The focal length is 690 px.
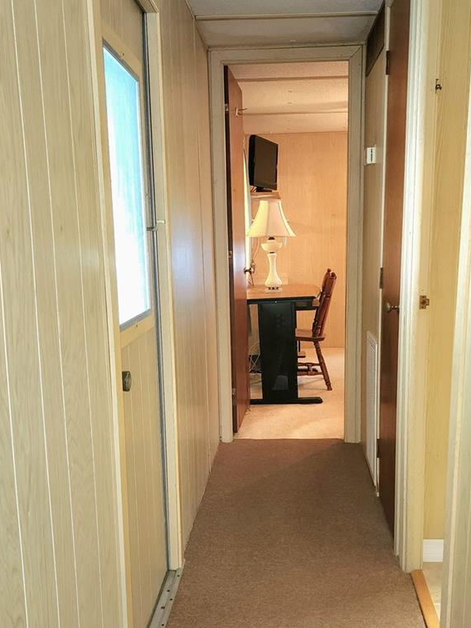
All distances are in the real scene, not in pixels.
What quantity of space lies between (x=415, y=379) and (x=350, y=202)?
1912 mm

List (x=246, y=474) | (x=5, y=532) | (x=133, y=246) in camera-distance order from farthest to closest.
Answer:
(x=246, y=474) > (x=133, y=246) > (x=5, y=532)

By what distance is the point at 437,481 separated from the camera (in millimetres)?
2850

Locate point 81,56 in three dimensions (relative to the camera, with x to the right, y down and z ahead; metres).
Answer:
(-0.35, -0.58, 1.63)

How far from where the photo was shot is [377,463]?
3.65 m

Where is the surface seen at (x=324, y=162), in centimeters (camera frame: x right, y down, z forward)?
(102, -171, 799)

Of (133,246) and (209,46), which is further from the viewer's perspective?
(209,46)

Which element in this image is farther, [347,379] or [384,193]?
[347,379]

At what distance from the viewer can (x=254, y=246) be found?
8009 mm

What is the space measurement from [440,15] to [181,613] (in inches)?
93.1

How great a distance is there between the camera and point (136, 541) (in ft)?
7.27

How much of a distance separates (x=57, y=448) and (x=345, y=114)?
6032 millimetres

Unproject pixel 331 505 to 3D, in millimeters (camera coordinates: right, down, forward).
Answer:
(487, 974, 3450)

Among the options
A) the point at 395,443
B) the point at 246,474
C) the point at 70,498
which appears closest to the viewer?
the point at 70,498

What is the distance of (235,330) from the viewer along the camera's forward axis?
4.64m

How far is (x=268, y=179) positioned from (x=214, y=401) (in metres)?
3.33

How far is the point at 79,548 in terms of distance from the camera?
4.94 ft

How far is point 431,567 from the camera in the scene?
2.83 m

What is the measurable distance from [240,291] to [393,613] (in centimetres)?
283

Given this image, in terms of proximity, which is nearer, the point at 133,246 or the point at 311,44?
the point at 133,246

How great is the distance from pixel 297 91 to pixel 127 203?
3.69m

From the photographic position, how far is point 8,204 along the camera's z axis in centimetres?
118

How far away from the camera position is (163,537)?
2749 mm
